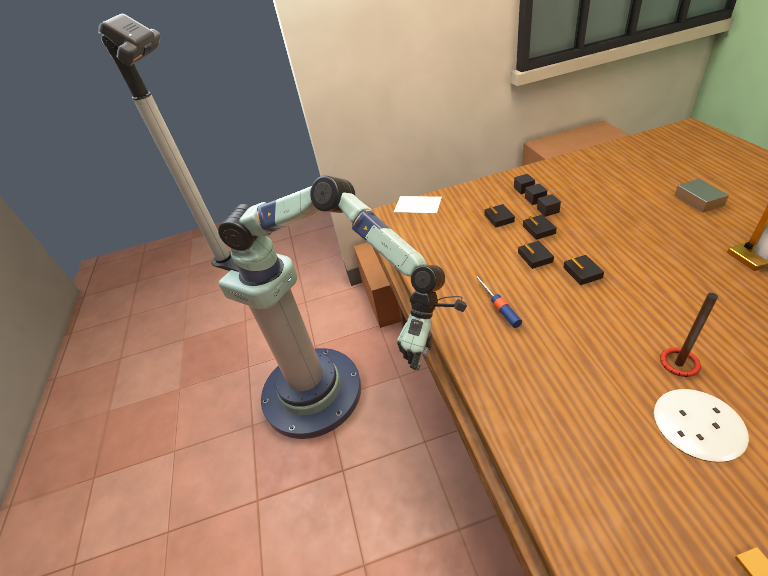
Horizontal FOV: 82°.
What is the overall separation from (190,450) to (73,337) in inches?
51.44

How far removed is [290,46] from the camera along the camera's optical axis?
70.44 inches

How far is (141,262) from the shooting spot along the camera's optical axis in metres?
3.191

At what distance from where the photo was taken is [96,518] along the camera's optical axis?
1.830 metres

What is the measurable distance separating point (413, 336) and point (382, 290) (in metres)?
1.065

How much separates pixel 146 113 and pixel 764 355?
1.778 meters

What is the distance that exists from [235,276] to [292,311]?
252 mm

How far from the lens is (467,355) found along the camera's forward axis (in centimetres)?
123.3

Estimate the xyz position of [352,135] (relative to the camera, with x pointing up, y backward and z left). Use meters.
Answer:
(0.723, -2.092, 0.149)

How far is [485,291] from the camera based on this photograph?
140.6 cm

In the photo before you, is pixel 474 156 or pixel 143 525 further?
pixel 474 156

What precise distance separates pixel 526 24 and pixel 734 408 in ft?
5.652

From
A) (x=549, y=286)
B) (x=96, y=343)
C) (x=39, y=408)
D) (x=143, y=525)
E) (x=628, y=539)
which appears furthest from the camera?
(x=96, y=343)

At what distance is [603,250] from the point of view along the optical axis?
1465 mm

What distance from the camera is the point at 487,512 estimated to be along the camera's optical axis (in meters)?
1.626

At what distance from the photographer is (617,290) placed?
4.356 feet

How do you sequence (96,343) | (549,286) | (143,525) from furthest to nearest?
(96,343), (143,525), (549,286)

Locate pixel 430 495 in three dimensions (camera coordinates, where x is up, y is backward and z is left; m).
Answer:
(-0.800, -1.701, -0.179)

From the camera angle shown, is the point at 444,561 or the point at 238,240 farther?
the point at 444,561

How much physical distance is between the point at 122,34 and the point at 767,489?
5.853ft

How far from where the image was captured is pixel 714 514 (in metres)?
0.865

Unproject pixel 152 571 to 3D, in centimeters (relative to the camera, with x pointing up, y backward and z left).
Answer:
(-105.9, -164.7, 86.4)
